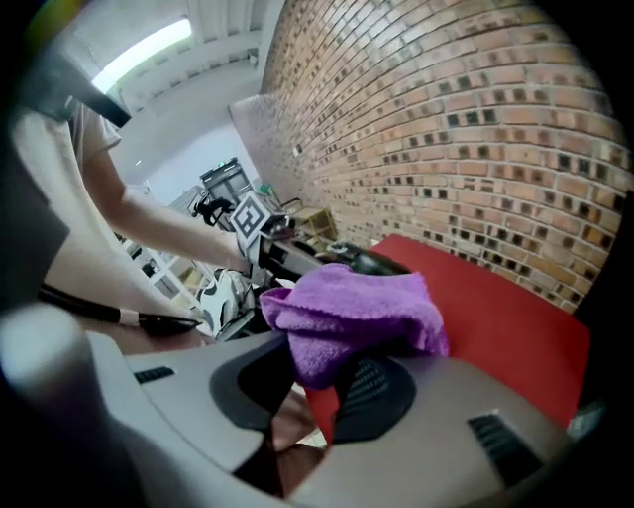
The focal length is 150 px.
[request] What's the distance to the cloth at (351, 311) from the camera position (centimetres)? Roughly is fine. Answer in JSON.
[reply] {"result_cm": 8}
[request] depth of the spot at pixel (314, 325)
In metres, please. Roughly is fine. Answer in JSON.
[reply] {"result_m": 0.08}
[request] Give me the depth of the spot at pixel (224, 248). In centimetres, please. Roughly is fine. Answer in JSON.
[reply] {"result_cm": 24}
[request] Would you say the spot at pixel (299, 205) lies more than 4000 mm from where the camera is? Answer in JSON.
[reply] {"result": false}
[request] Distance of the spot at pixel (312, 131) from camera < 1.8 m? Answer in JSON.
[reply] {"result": true}
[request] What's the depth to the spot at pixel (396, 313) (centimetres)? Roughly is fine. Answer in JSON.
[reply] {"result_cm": 7}
